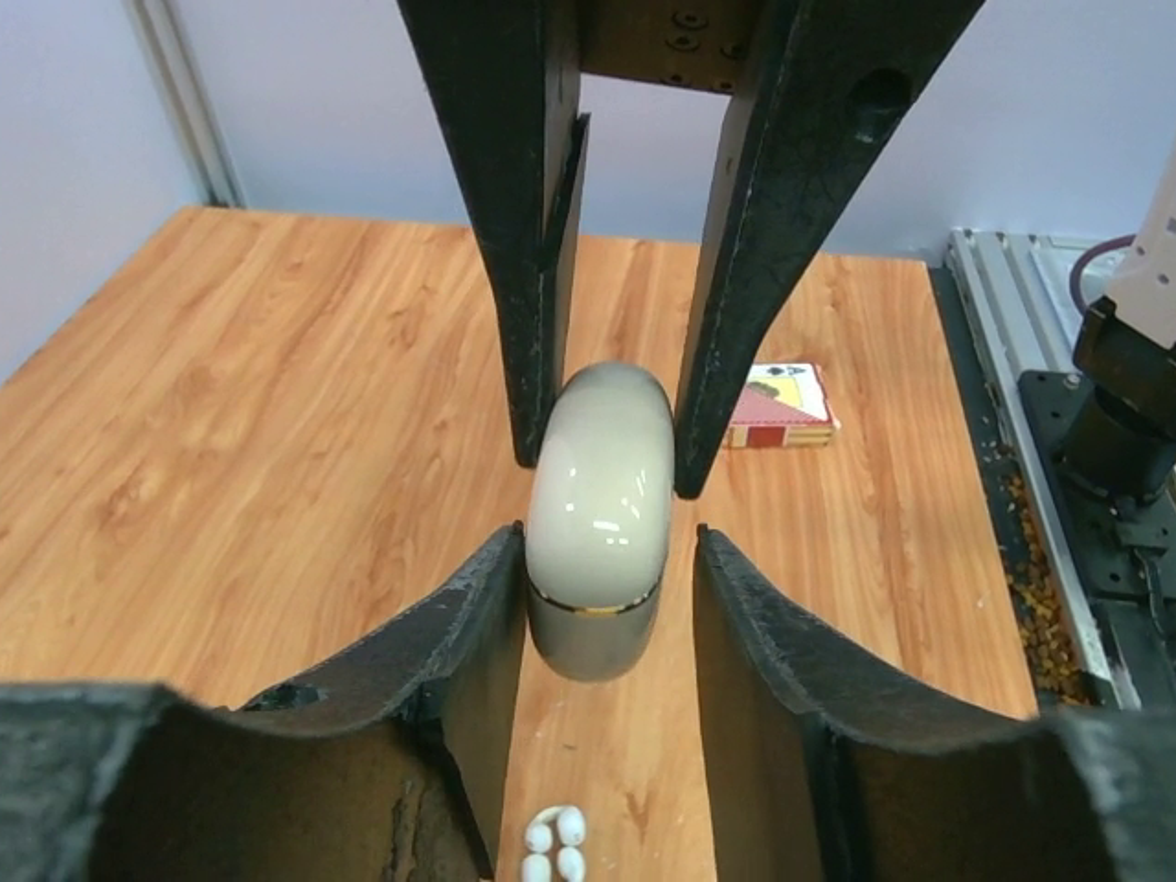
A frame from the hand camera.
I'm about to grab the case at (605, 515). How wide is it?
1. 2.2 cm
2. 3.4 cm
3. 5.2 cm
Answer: 1. 2.2 cm
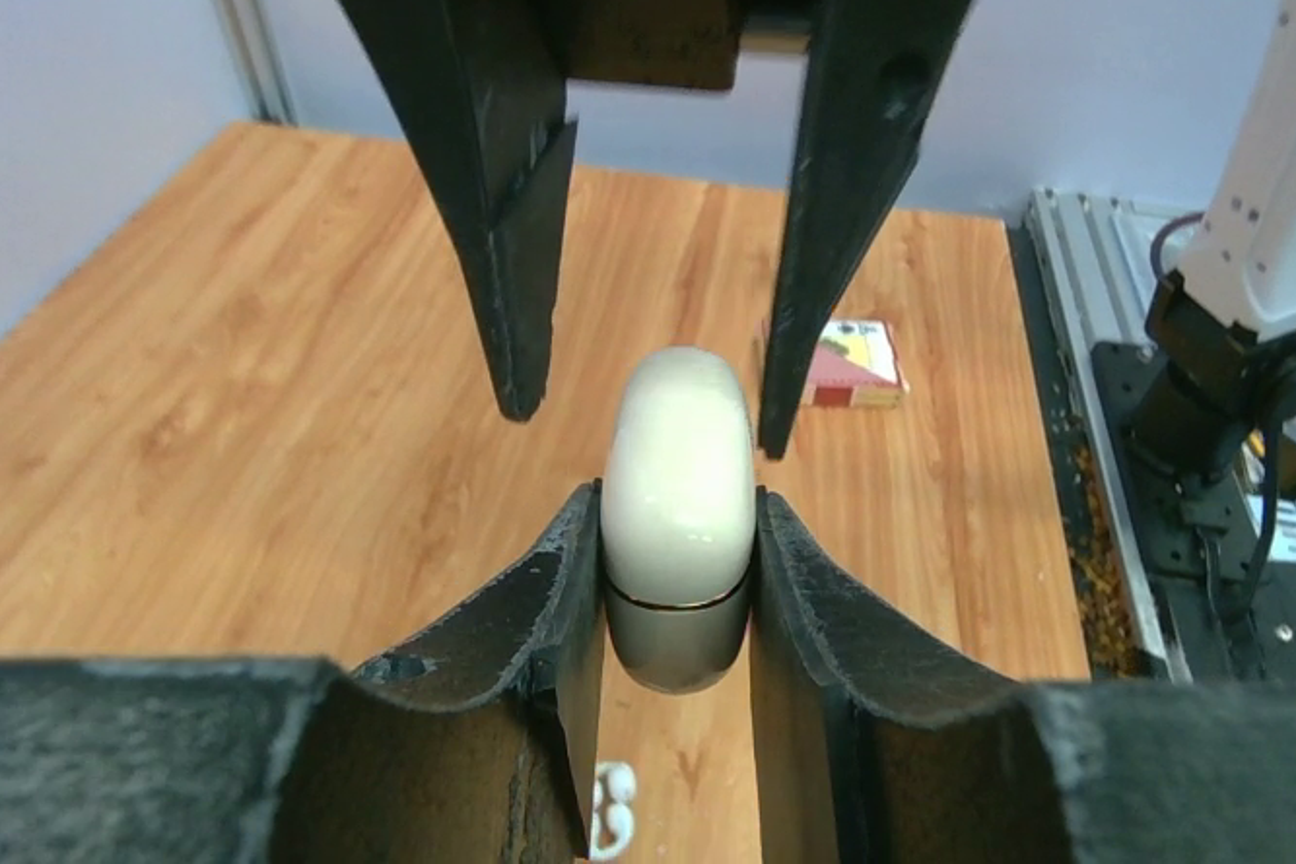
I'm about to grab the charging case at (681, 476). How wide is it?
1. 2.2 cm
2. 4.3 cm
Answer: 1. 2.2 cm
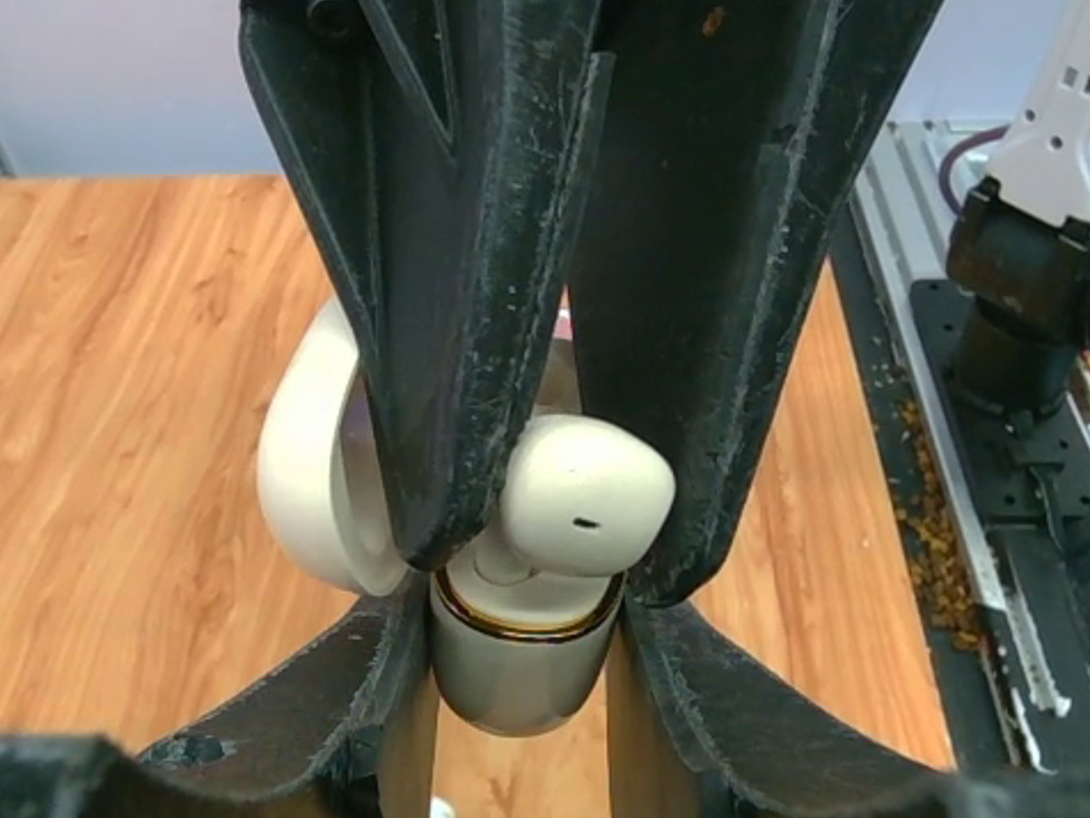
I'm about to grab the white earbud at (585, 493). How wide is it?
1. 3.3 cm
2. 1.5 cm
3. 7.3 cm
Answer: 2. 1.5 cm
